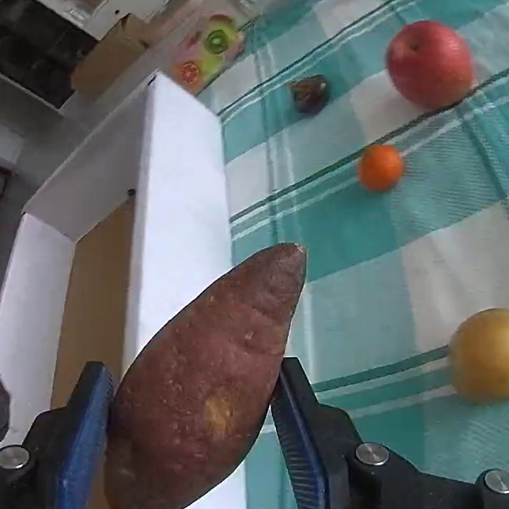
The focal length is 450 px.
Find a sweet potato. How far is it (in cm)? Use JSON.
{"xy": [191, 400], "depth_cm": 9.9}
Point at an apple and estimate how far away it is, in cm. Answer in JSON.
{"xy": [428, 56], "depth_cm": 24.8}
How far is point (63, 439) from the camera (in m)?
0.083
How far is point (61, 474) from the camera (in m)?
0.074
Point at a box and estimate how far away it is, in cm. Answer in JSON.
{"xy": [128, 39], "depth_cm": 262.0}
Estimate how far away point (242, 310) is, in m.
0.102
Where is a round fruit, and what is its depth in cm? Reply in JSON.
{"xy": [492, 345], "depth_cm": 16.6}
